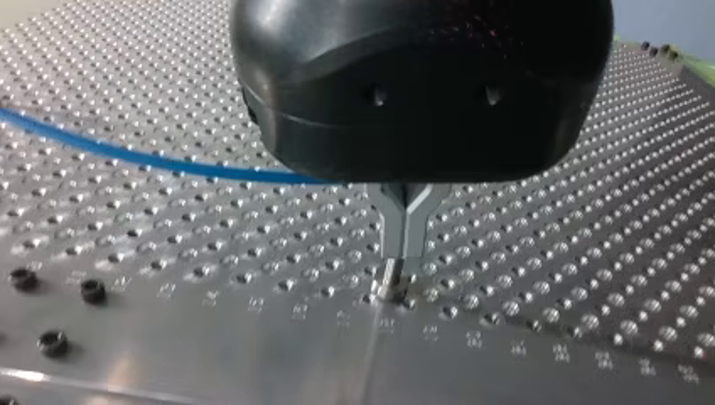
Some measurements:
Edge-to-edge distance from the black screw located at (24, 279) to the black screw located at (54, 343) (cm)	3.1
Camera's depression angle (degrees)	34
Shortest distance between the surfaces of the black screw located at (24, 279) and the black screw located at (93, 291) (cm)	2.0
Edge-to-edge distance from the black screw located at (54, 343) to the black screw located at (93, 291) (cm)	1.9
